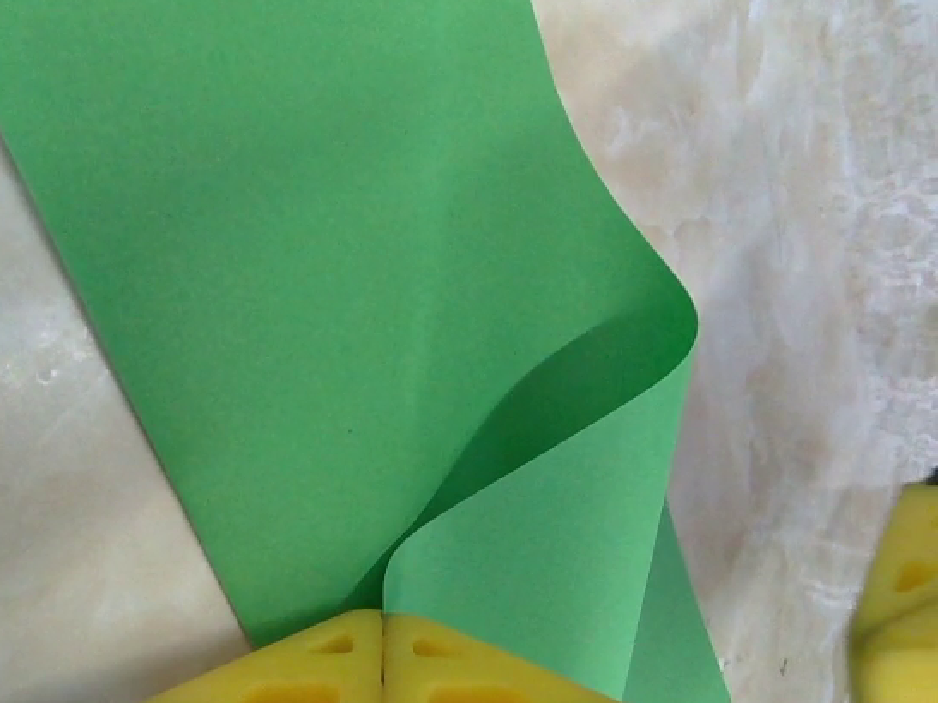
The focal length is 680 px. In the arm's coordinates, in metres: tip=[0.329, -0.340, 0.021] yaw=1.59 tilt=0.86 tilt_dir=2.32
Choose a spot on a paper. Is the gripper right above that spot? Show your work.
Paper: at (302, 276)
Where the gripper would land: (369, 643)
Gap right in the picture ≈ -0.014 m
Gap up in the picture ≈ 0.050 m
Picture right, in the arm's axes = (cos(yaw), sin(yaw)) = (cos(1.59), sin(1.59)) = (-0.019, 1.000)
Picture up, in the arm's axes = (-sin(yaw), cos(yaw)) = (-1.000, -0.019)
Move = gap right × picture right + gap up × picture up = -0.014 × (-0.019, 1.000) + 0.050 × (-1.000, -0.019) = (-0.050, -0.015) m
New position = tip + move = (0.329, -0.340) + (-0.050, -0.015) = (0.279, -0.355) m
Length of the move = √((-0.050)² + (-0.015)²) = 0.052 m
Lined up (within 0.02 m)? 0.052 ≥ 0.02, so no
